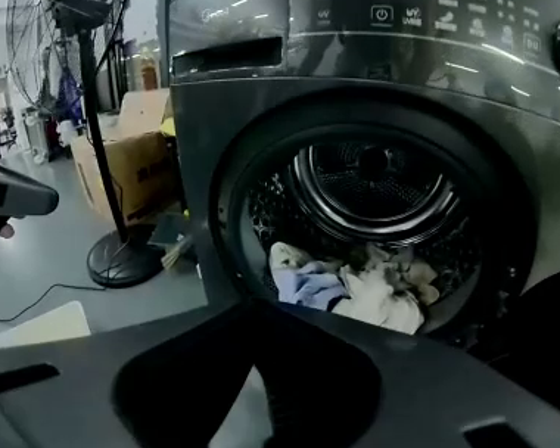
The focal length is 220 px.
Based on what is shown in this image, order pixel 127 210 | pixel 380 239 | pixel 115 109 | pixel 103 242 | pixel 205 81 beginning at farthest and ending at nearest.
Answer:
pixel 115 109 > pixel 127 210 > pixel 103 242 > pixel 380 239 > pixel 205 81

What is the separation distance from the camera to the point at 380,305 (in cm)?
32.8

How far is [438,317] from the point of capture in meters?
0.31

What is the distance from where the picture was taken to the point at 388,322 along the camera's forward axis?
1.057 feet

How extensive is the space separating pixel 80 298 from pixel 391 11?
3.748 ft

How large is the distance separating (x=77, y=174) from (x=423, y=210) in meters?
2.62

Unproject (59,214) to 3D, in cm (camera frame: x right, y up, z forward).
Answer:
(-146.4, 1.7, 109.1)

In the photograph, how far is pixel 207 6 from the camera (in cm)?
18.5

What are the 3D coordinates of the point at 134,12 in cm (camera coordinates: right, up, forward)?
(-126.7, 186.4, 120.6)

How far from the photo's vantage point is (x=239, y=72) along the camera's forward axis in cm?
21.0

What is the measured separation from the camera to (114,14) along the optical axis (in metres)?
1.24

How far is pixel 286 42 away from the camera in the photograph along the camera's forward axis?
0.17m

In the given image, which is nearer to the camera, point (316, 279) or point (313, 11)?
point (313, 11)

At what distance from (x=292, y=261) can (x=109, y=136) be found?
1166 millimetres

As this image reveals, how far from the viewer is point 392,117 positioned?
181mm

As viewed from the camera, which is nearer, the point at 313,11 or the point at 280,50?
the point at 313,11

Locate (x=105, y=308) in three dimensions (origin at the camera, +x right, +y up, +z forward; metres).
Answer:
(-0.636, -0.338, 0.676)

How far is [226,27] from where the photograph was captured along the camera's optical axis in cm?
18.9

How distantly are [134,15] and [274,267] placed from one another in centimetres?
243.1

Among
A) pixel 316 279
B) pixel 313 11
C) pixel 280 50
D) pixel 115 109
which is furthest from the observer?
pixel 115 109

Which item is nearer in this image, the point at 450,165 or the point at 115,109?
the point at 450,165

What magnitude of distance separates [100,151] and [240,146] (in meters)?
0.72

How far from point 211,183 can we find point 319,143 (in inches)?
6.92
